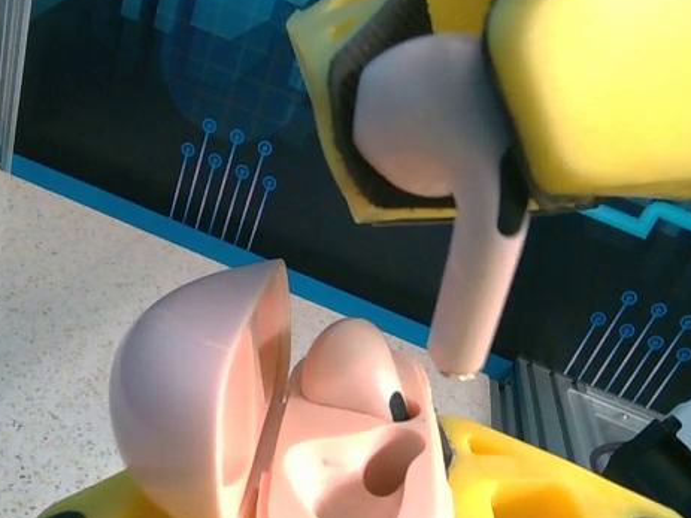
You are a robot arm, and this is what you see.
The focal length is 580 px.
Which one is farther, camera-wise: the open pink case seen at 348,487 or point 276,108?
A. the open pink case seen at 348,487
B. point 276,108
B
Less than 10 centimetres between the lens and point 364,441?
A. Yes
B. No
A
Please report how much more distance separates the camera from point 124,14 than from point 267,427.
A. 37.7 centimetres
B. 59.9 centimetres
B
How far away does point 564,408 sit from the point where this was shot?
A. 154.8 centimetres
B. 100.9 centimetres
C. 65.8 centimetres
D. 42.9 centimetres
C
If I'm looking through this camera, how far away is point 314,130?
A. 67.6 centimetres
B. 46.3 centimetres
A
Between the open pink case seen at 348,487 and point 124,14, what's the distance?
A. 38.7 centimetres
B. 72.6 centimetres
B
